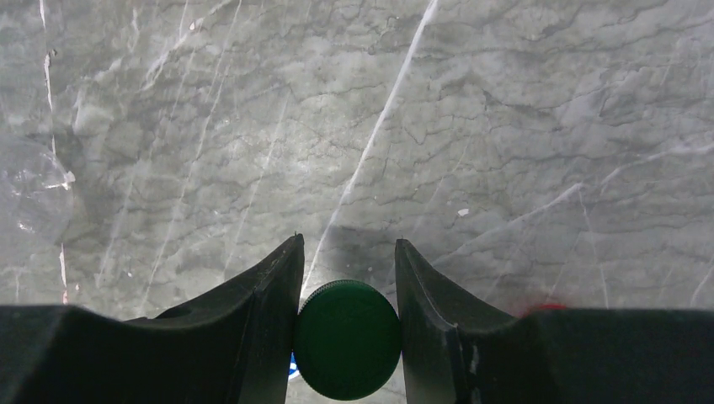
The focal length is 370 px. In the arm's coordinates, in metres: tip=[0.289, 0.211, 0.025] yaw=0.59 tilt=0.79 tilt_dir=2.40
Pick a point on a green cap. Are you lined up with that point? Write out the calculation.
Green cap: at (348, 332)
Going straight down, the gripper lands at: (359, 237)
Error right in the image ≈ 0.008 m (as if seen from straight overhead; perspective puts the point's pixel left of the landing spot)
Error up in the image ≈ -0.020 m
Image right, in the arm's axes = (cos(yaw), sin(yaw)) = (cos(0.59), sin(0.59)) = (0.831, 0.556)
Image up, in the arm's axes = (-sin(yaw), cos(yaw)) = (-0.556, 0.831)
Move = error right · image right + error up · image up = 0.008 · (0.831, 0.556) + (-0.020) · (-0.556, 0.831) = (0.018, -0.012) m
Target = tip + move = (0.289, 0.211) + (0.018, -0.012) = (0.307, 0.199) m
Distance to move = √(0.018² + (-0.012)²) = 0.022 m
Lined up (within 0.02 m)? 0.022 ≥ 0.02, so no
